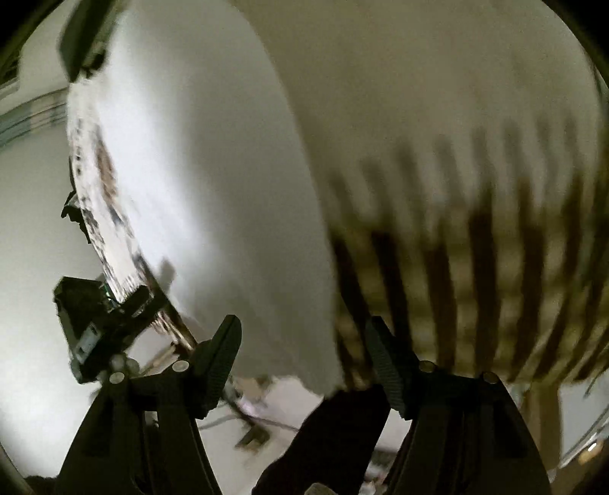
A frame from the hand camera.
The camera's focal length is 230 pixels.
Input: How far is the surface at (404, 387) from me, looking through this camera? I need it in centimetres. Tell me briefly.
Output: Maybe 6.7cm.
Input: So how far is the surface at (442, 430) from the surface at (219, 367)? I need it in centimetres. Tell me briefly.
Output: Around 8.3cm, point to point.
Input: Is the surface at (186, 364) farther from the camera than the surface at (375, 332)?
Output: No
